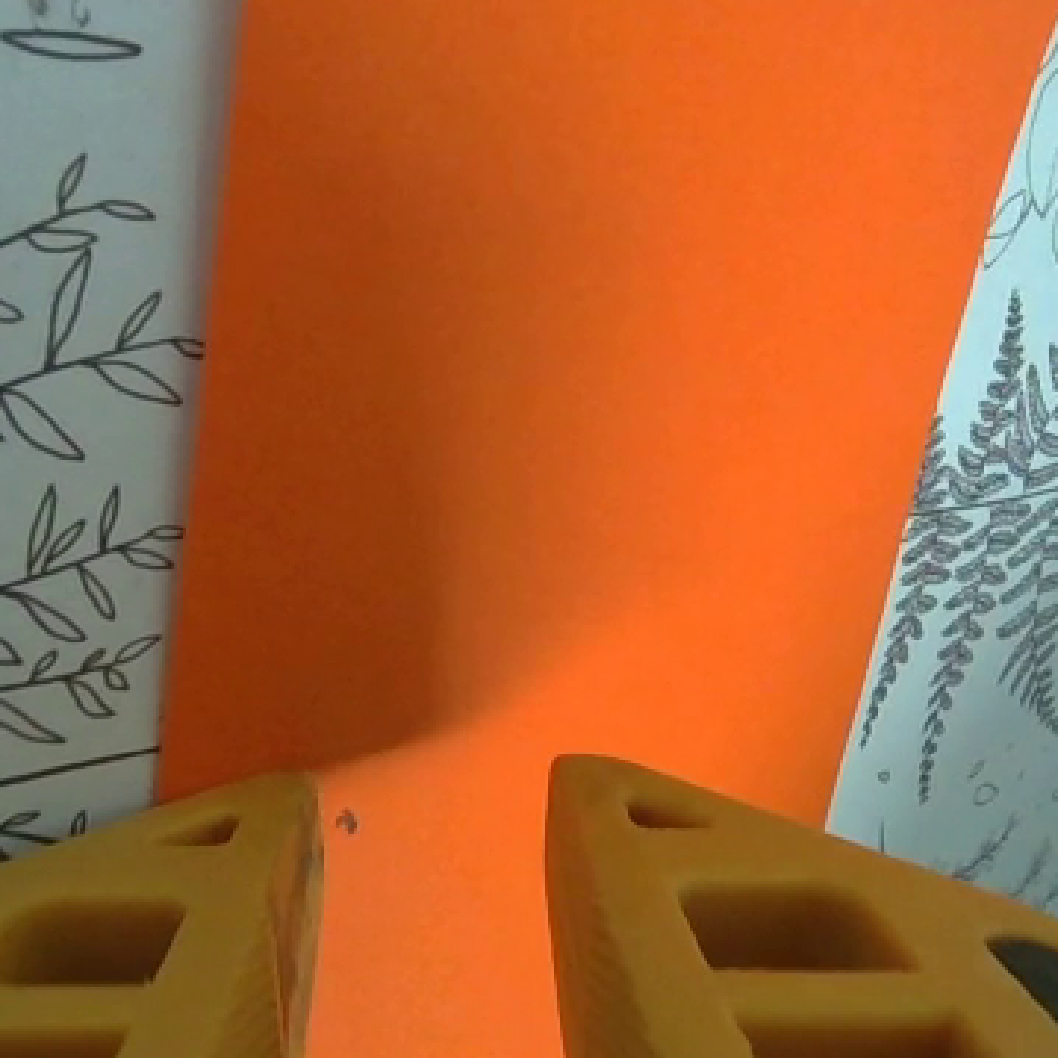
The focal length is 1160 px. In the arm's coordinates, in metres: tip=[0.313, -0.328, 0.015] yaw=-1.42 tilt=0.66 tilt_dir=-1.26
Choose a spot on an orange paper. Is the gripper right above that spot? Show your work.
Orange paper: pixel (649, 25)
Where the gripper would land: (387, 781)
Gap right in the image ≈ 0.026 m
Gap up in the image ≈ 0.060 m
Image right, in the arm's axes = (cos(yaw), sin(yaw)) = (cos(-1.42), sin(-1.42)) = (0.150, -0.989)
Image up, in the arm's axes = (-sin(yaw), cos(yaw)) = (0.989, 0.150)
Move = gap right × image right + gap up × image up = 0.026 × (0.150, -0.989) + 0.060 × (0.989, 0.150) = (0.063, -0.017) m
Goal = tip + move = (0.313, -0.328) + (0.063, -0.017) = (0.376, -0.345) m
Distance to move = √(0.063² + (-0.017)²) = 0.065 m
Lined up (within 0.02 m)? 0.065 ≥ 0.02, so no
